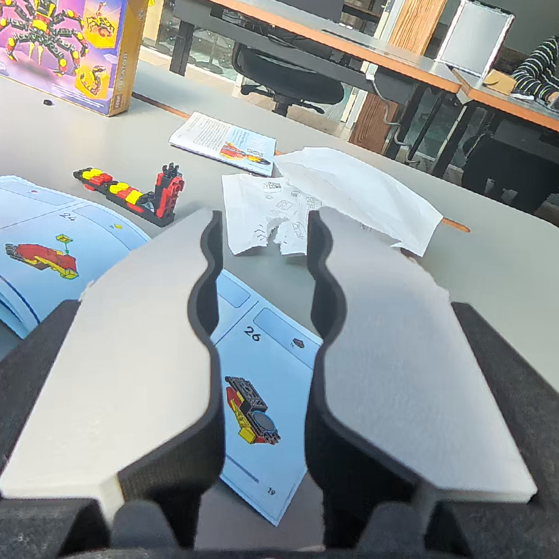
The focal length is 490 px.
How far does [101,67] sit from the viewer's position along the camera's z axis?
449 mm

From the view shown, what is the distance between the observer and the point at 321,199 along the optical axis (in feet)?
1.22

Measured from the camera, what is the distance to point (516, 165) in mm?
2297

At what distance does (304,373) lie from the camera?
0.26 metres

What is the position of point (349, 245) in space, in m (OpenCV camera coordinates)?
(0.016, -0.008, 0.110)

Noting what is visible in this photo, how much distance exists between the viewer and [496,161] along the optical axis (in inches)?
92.16

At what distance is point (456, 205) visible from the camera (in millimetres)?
611

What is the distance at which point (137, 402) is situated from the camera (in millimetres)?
74

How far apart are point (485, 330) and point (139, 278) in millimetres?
66

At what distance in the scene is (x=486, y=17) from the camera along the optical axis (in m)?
2.24

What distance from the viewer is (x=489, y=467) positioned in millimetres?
68

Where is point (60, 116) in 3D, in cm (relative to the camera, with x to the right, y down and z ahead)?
(-20.0, -15.1, 43.5)

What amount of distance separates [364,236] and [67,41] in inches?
17.68

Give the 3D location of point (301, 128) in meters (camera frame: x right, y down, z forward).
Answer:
(0.030, -0.216, 0.677)
